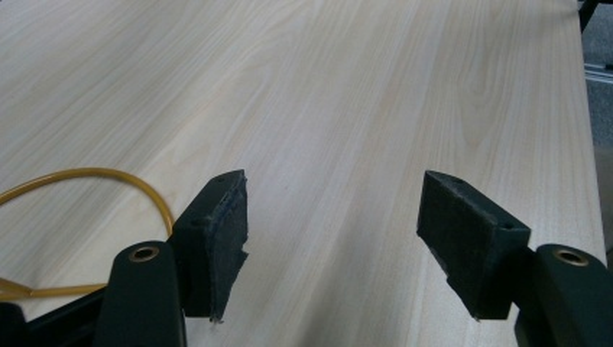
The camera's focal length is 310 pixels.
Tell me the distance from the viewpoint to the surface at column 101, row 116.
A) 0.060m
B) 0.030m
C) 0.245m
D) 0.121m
C)
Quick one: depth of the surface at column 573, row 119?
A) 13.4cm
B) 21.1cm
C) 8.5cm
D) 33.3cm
B)
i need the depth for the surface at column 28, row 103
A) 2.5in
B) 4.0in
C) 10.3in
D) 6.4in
C)
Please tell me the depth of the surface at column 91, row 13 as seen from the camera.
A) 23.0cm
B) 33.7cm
B)
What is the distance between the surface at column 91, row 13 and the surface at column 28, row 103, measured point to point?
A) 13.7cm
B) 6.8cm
A)
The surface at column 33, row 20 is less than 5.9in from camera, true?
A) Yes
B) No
B)
